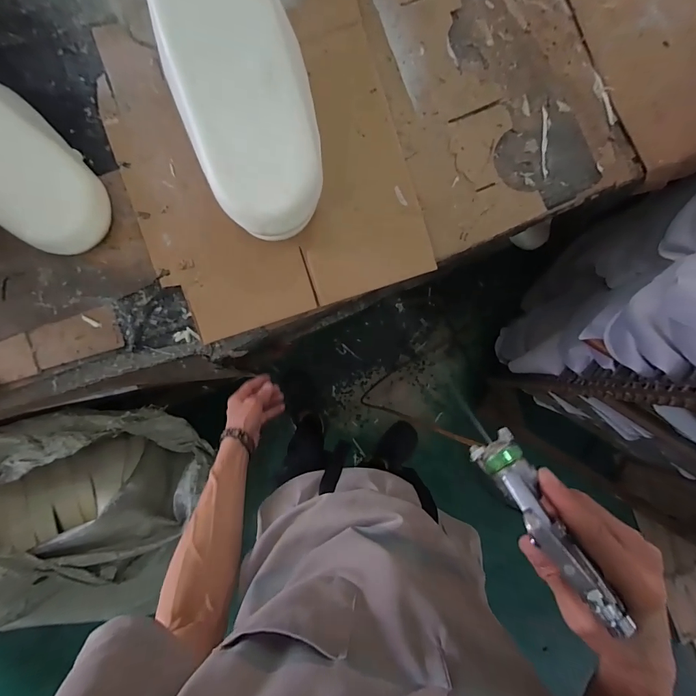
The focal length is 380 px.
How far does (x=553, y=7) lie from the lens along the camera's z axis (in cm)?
79.3

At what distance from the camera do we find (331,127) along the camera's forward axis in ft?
2.364

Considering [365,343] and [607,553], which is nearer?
[607,553]

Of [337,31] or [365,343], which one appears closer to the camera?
[337,31]

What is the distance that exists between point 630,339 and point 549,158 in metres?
0.406

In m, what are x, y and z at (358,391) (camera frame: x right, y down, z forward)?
(0.041, 0.167, 1.473)

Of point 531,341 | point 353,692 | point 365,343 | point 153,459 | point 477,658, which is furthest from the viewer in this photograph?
point 365,343

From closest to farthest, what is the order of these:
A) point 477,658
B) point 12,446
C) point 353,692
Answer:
point 353,692, point 477,658, point 12,446

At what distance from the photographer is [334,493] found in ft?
1.657

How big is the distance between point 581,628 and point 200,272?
72.7 centimetres

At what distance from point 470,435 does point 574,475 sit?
1.150 feet

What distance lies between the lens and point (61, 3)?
694mm

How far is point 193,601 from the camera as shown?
16.22 inches

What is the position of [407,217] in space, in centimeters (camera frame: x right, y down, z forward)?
(11.3, -24.7, 72.2)

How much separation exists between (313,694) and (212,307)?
2.051 ft

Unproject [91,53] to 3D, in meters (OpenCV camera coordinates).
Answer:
(-0.472, -0.543, 0.702)

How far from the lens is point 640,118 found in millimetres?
824

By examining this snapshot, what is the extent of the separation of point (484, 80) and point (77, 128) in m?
0.775

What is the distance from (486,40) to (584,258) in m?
0.680

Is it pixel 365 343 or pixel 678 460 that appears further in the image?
pixel 365 343

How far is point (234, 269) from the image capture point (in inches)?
28.88

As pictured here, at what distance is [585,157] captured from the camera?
0.798 metres

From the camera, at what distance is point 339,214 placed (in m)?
0.717
